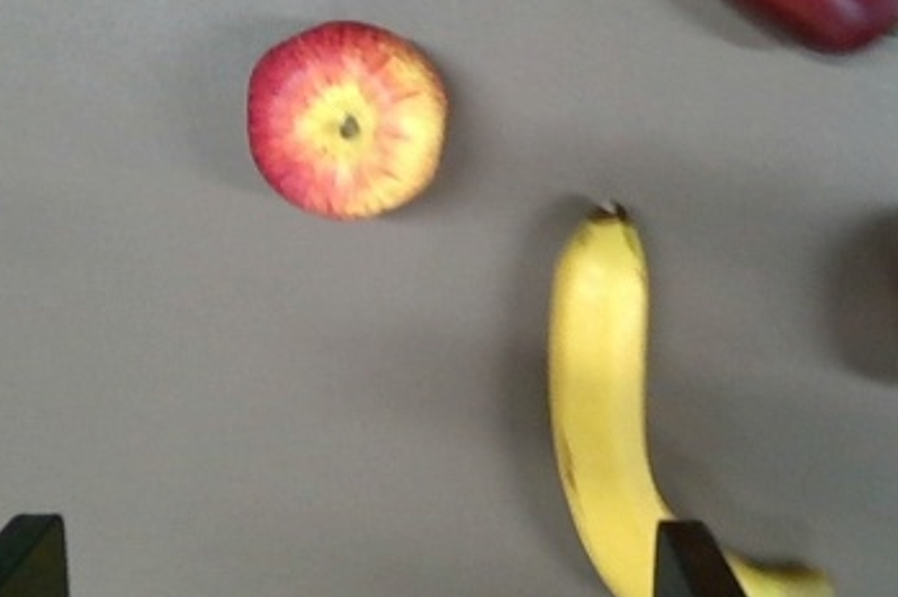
As viewed by the camera, the gripper fingers sit, relative to the pinker apple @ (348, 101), on the right.
For the yellow banana to get to the pinker apple, it must be dragged across the image to the left.
Considering only the image's vertical axis, the way the pinker apple lies from the yellow banana is up.
